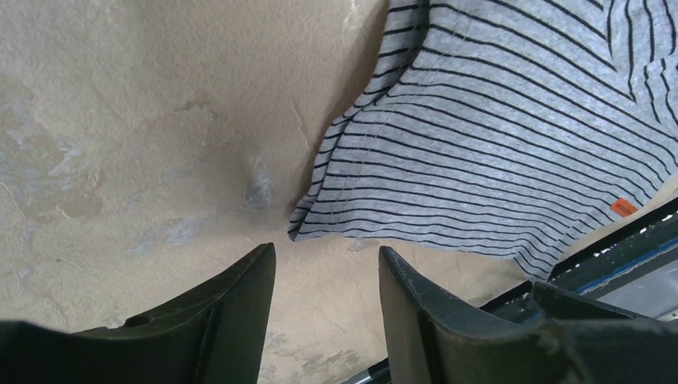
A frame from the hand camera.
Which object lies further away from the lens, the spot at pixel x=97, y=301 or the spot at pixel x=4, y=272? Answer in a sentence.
My answer is the spot at pixel x=97, y=301.
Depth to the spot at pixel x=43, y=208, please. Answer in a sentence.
I'd estimate 12.1 centimeters.
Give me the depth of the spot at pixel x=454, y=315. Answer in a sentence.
I'd estimate 7.4 centimeters.
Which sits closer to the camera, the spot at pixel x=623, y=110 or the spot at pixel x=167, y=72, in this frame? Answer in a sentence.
The spot at pixel x=167, y=72 is in front.
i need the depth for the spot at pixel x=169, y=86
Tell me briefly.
Approximately 10.5 centimeters.
